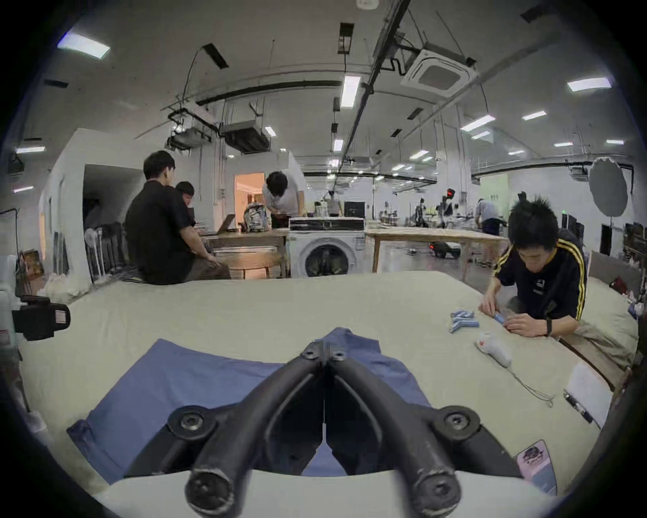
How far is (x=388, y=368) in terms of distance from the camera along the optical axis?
346mm

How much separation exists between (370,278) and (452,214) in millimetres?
3766

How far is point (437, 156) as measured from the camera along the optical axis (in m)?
5.492

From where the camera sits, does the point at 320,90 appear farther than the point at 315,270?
Yes

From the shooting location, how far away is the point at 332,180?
7.877m

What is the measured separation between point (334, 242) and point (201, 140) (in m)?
5.943

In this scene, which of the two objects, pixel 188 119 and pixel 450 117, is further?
pixel 450 117

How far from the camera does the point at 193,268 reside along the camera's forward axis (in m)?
0.987

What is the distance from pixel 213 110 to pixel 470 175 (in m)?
8.893

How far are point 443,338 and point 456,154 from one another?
7.190 m

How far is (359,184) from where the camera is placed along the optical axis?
7620 millimetres

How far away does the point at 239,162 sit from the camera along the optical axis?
5.810m

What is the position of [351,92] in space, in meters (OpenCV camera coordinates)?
(0.567, -3.348, 2.876)

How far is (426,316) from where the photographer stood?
22.17 inches

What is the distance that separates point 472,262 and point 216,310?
460.8 centimetres

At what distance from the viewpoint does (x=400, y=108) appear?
18.130 feet

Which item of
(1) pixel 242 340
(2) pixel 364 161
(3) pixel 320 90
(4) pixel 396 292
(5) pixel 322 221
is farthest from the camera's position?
(2) pixel 364 161

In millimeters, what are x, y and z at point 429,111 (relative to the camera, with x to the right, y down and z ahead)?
(4052, -5638, 5140)

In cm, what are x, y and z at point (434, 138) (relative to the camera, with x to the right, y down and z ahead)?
(416.1, -454.3, 548.3)

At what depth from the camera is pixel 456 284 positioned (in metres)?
0.808

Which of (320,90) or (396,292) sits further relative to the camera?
(320,90)

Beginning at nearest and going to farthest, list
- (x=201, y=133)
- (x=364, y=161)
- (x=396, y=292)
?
1. (x=396, y=292)
2. (x=201, y=133)
3. (x=364, y=161)

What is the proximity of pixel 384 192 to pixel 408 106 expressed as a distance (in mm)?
3739
